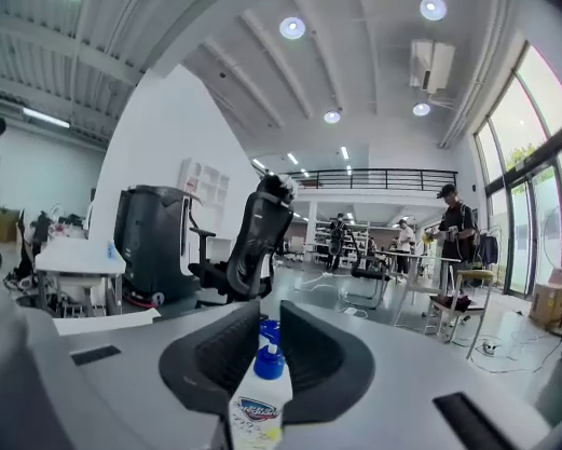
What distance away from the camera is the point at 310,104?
218.75 inches

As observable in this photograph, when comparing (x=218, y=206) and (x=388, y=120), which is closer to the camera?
(x=218, y=206)

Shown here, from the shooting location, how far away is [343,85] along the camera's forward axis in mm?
4360

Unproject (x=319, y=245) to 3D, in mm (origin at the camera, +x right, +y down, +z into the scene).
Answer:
(1411, 744, 5834)

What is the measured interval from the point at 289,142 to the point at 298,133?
1.880 feet

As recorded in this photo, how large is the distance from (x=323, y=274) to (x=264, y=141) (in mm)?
6393

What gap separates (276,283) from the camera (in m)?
2.70

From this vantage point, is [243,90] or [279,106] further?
[279,106]

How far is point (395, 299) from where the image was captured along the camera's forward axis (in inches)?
87.68

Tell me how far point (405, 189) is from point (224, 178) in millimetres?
5512

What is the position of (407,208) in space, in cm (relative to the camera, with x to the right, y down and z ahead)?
(442.9, -54.8, 496.7)

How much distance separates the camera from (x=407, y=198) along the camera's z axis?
4636mm

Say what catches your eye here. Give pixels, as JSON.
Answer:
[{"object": "bottle", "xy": [256, 419]}]

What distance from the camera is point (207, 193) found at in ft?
9.34

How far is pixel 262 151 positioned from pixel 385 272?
23.882ft

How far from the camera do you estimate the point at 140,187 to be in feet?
3.66

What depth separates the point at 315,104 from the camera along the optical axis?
18.076 feet
